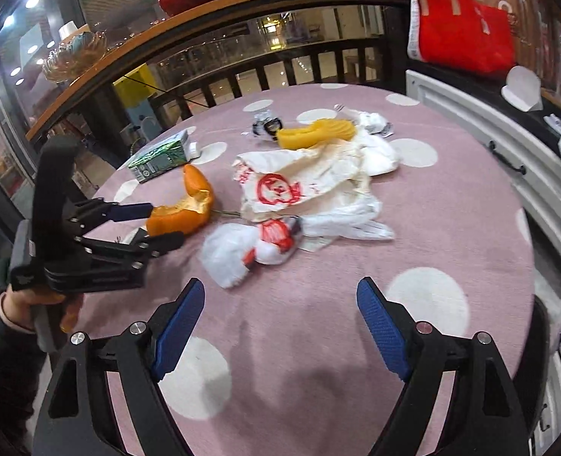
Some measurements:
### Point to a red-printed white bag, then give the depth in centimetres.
[303, 184], 21.3 centimeters

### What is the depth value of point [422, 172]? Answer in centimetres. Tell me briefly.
Roughly 22.3 centimeters from the viewpoint.

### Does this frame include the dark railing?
yep

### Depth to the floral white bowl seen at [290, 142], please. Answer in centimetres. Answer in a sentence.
I don't see the floral white bowl anywhere in the frame.

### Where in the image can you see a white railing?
I can't tell, because I don't see any white railing.

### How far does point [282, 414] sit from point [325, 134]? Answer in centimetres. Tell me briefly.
Close to 26.3 centimeters.

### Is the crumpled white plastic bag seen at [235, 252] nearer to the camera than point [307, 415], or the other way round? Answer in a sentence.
That's point [307, 415].

